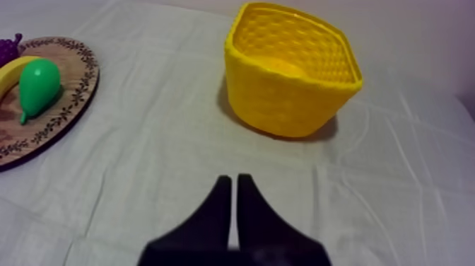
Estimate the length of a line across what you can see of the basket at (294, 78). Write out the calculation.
Real size ≈ 15.6 cm
Edge pixels: (225, 48), (349, 98)
Apparent size = √((349 - 225)² + (98 - 48)²) = 134 px
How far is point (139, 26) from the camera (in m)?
0.500
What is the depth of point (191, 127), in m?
0.351
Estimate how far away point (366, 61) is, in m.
0.610
